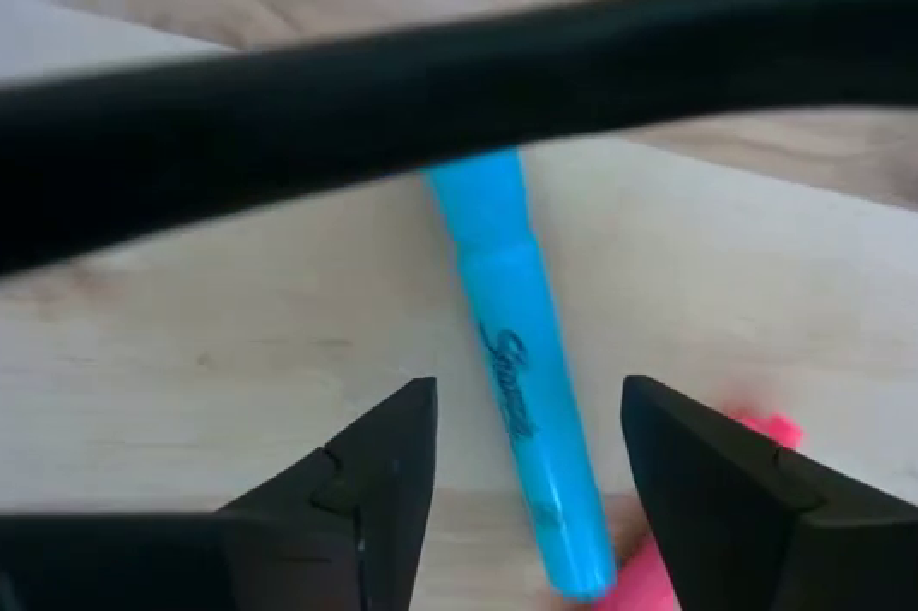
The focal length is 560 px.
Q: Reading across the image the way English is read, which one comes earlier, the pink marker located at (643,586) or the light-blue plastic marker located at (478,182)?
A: the light-blue plastic marker
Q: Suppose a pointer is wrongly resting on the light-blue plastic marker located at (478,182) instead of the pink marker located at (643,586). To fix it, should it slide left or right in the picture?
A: right
